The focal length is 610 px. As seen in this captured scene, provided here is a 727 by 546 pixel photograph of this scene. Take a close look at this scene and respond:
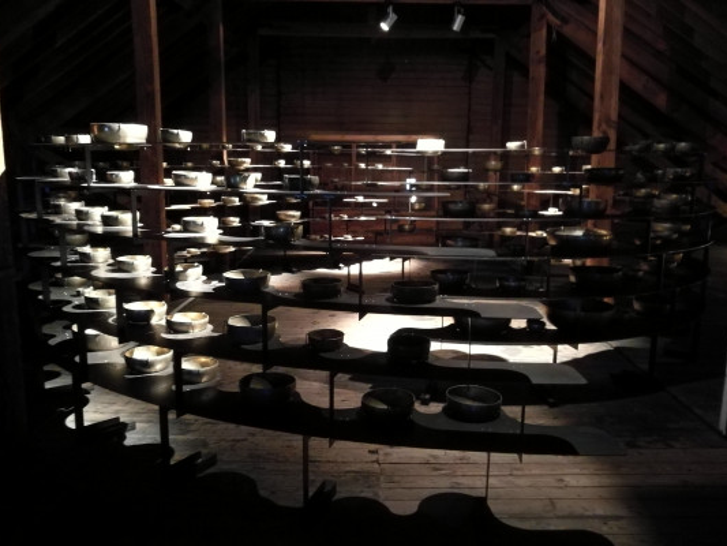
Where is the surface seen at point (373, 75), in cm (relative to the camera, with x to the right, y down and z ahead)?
(20, -410, 1276)

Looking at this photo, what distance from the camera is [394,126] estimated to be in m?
12.9

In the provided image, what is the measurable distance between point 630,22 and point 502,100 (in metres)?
4.08

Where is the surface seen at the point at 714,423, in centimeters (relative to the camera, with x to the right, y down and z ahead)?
(241, 104, 417)

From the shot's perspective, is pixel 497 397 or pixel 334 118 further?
pixel 334 118

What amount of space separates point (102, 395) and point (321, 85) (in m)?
9.53

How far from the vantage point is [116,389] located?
3.48 metres

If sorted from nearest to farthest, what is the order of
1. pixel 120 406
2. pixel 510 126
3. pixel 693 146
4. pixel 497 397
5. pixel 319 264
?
pixel 497 397, pixel 120 406, pixel 693 146, pixel 319 264, pixel 510 126

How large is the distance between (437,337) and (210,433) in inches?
64.1

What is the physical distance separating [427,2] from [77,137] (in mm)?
6513

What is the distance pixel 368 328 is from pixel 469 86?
7.95 meters

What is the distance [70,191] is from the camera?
567 cm

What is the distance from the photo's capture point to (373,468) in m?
3.58

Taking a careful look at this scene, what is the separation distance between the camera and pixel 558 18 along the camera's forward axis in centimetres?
937

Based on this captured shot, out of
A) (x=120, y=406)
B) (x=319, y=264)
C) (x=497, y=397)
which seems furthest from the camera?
(x=319, y=264)

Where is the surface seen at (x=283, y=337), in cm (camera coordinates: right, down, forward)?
(-79, 64, 607)

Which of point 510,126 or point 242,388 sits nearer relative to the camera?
point 242,388

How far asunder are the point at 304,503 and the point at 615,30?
6361 mm

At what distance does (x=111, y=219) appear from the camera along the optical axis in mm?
3973

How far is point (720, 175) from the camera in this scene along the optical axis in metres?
10.7

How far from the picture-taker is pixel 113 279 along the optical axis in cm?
363

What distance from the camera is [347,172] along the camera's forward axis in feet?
41.1

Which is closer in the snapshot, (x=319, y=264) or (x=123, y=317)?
(x=123, y=317)
